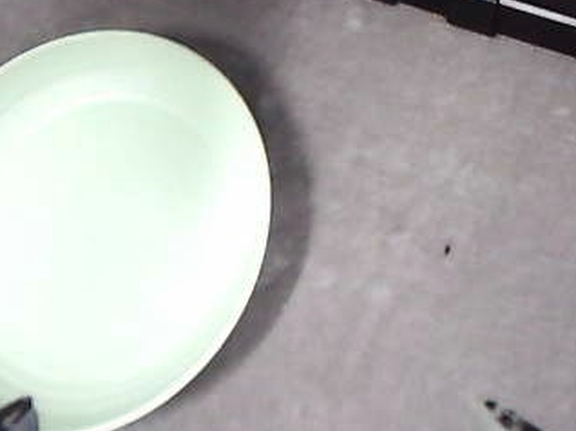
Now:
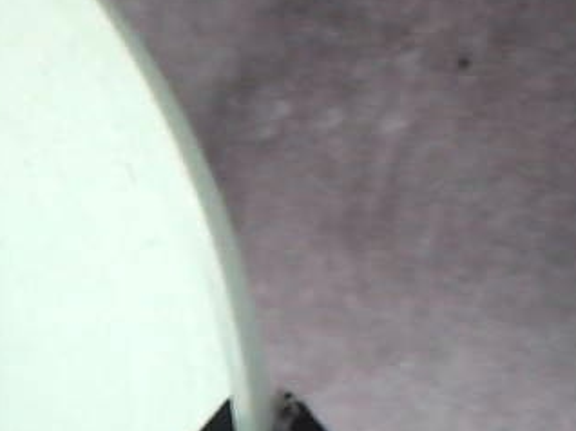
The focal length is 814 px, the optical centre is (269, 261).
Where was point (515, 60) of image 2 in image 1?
[490, 255]
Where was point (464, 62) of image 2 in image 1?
[446, 249]
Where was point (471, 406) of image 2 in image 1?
out of view
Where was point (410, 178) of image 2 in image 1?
[388, 341]
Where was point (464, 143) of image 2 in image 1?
[440, 318]
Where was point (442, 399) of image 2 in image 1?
out of view
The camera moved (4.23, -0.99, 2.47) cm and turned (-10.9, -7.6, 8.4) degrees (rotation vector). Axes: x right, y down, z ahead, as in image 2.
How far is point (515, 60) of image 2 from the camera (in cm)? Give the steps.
Match in image 1: (490, 255)
Lens distortion: small
Without the rotation = (490, 255) rotated by (10.9, 7.6, -8.4) degrees = (603, 51)
Disparity in x = 603 − 515 = 88 px
Pixels from centre = 603 − 269 = 334 px
Depth = (focal length × move right − pixels from centre × move ahead) ÷ disparity = (814 × 4.23 − 334 × 2.47) ÷ 88 = (3443.22 − 824.98) ÷ 88 = 2618.24 ÷ 88 = 29.8 cm
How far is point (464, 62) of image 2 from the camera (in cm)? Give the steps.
Match in image 1: (446, 249)
Lens distortion: small
Without the rotation = (446, 249) rotated by (10.9, 7.6, -8.4) degrees = (553, 52)
Disparity in x = 553 − 464 = 89 px
Pixels from centre = 553 − 269 = 284 px
Depth = (focal length × move right − pixels from centre × move ahead) ÷ disparity = (814 × 4.23 − 284 × 2.47) ÷ 89 = (3443.22 − 701.48) ÷ 89 = 2741.74 ÷ 89 = 30.8 cm
